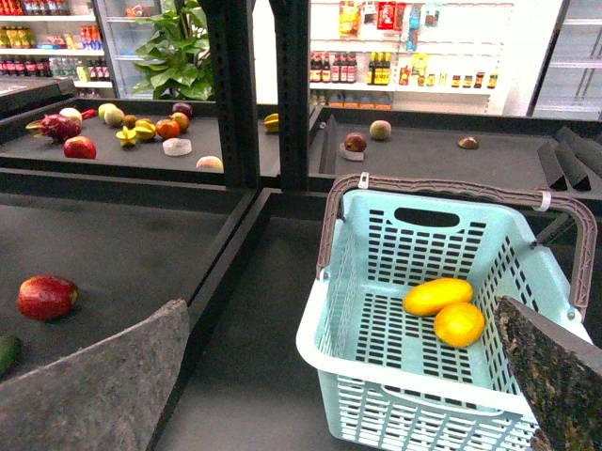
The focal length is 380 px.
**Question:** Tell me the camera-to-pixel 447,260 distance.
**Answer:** Approx. 662 millimeters.

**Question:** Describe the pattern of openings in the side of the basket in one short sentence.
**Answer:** The side has rows of narrow vertical slots.

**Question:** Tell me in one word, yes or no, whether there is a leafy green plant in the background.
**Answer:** Yes

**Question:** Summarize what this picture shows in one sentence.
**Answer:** A pale mint plastic basket holding two yellow fruits sits on a dark surface in a shop-like setting, with more produce on dark counters and stocked shelves behind.

